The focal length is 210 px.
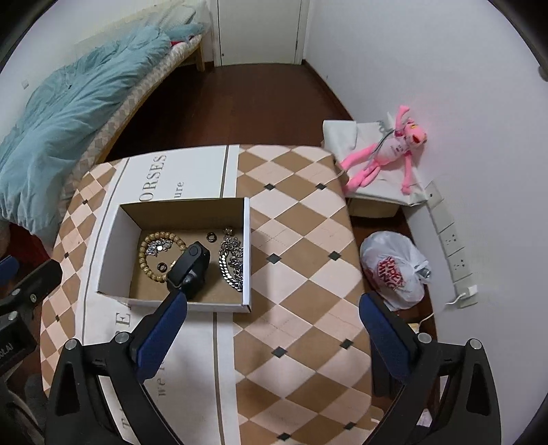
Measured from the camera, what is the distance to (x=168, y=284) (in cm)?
21.6

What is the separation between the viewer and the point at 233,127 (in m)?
1.11

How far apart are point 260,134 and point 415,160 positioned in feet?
2.64

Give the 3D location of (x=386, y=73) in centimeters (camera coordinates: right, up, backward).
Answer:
(52.0, 72.7, -64.8)

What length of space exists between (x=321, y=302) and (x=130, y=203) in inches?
10.86

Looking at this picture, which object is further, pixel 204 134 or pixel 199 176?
pixel 204 134

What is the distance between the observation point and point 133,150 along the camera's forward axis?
1008 millimetres

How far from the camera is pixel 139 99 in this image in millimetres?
603

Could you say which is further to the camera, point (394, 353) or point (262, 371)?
point (262, 371)

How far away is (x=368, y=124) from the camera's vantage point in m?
0.79

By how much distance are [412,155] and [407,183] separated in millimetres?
130

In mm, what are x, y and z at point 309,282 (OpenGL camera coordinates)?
(47, -63, -264)

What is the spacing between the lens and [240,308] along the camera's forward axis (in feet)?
0.66

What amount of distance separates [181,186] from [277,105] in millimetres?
1229

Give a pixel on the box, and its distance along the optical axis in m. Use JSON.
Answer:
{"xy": [200, 304], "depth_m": 0.178}

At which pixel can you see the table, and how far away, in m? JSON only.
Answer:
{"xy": [301, 274], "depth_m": 0.269}

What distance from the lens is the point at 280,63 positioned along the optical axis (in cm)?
175.8

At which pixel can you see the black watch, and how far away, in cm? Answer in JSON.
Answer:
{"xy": [188, 265], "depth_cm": 21.2}

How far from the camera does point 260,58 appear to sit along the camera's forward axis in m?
1.67
